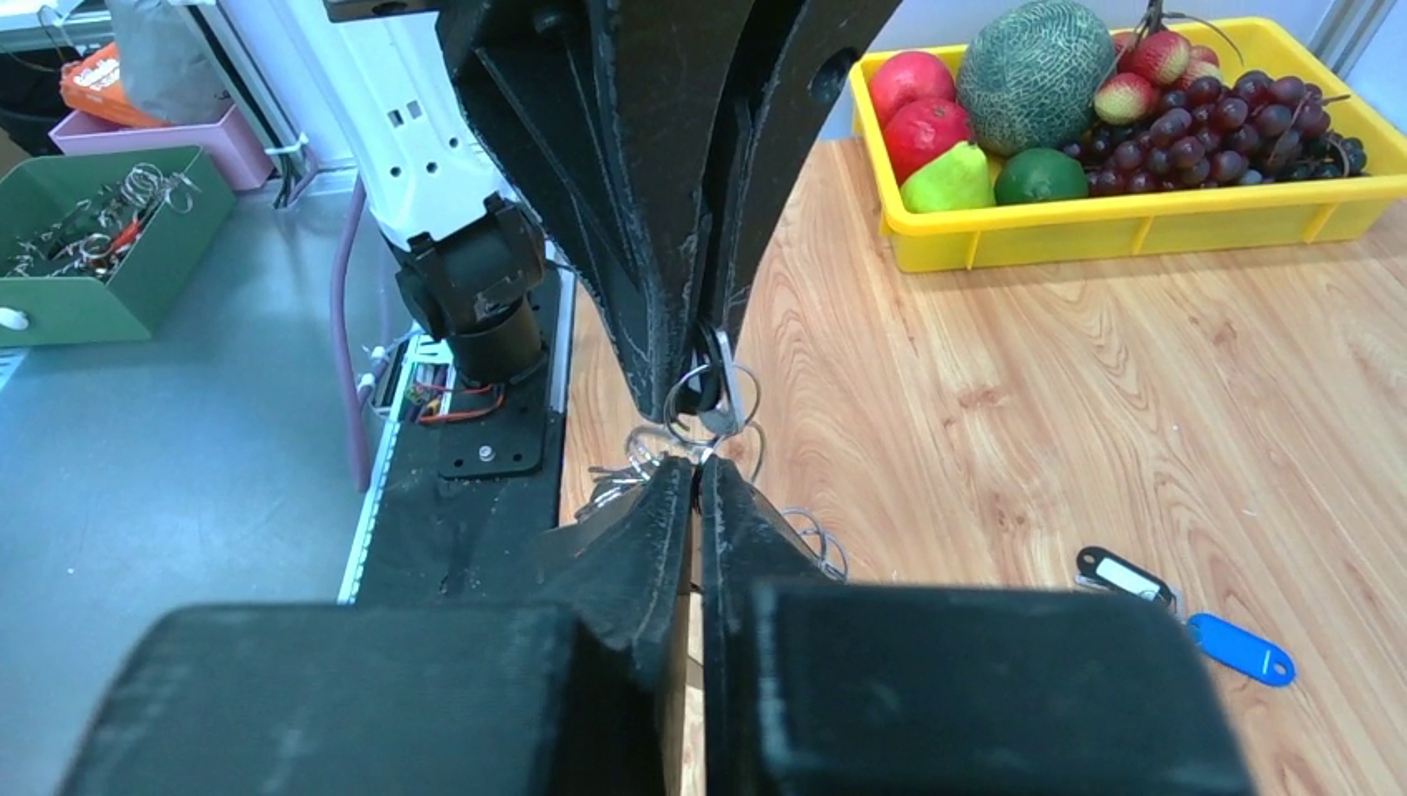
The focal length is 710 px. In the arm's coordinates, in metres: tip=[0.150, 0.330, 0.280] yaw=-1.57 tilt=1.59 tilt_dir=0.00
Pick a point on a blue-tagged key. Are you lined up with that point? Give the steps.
Blue-tagged key: pixel (1233, 645)
Where the gripper would land if lowered vertically: (668, 479)
Gap right in the picture ≈ 0.264 m
Gap up in the picture ≈ 0.056 m (measured in the arm's xy plane; from this camera angle, the point appears below the landing spot)
Picture right, in the arm's axes = (cos(yaw), sin(yaw)) = (cos(-1.57), sin(-1.57)) = (0.001, -1.000)
Picture up, in the arm's axes = (-sin(yaw), cos(yaw)) = (1.000, 0.001)
Move = gap right × picture right + gap up × picture up = 0.264 × (0.001, -1.000) + 0.056 × (1.000, 0.001) = (0.056, -0.264) m
Goal = tip + move = (0.150, 0.330) + (0.056, -0.264) = (0.206, 0.066) m
Length of the move = √(0.056² + (-0.264)²) = 0.270 m
Lined up (within 0.02 m)? 0.270 ≥ 0.02, so no
